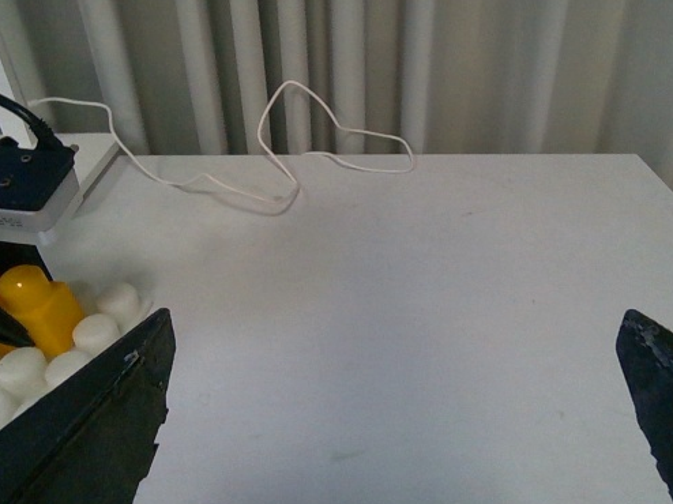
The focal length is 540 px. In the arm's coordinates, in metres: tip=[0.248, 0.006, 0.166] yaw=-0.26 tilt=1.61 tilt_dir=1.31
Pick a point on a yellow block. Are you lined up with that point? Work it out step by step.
Yellow block: pixel (32, 304)
Spot straight below the gripper: below the image
Gap right in the image ≈ -0.181 m
Gap up in the image ≈ 0.157 m
Image right, in the arm's axes = (cos(yaw), sin(yaw)) = (cos(-0.26), sin(-0.26)) = (0.966, -0.257)
Image up, in the arm's axes = (-sin(yaw), cos(yaw)) = (0.257, 0.966)
Move = gap right × image right + gap up × image up = -0.181 × (0.966, -0.257) + 0.157 × (0.257, 0.966) = (-0.134, 0.198) m
Target = tip + move = (0.248, 0.006) + (-0.134, 0.198) = (0.114, 0.204) m
Distance to move = √((-0.134)² + 0.198²) = 0.239 m
Lined up (within 0.02 m)? 0.239 ≥ 0.02, so no
